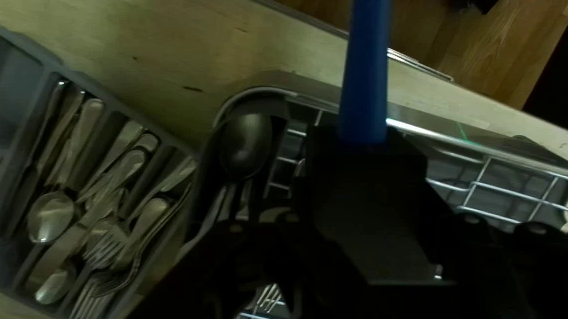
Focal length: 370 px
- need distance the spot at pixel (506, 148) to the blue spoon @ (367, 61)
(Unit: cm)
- approx 21.7 cm
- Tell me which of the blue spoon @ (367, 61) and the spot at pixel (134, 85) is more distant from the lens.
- The spot at pixel (134, 85), it's more distant.
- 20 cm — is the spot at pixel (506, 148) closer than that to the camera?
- no
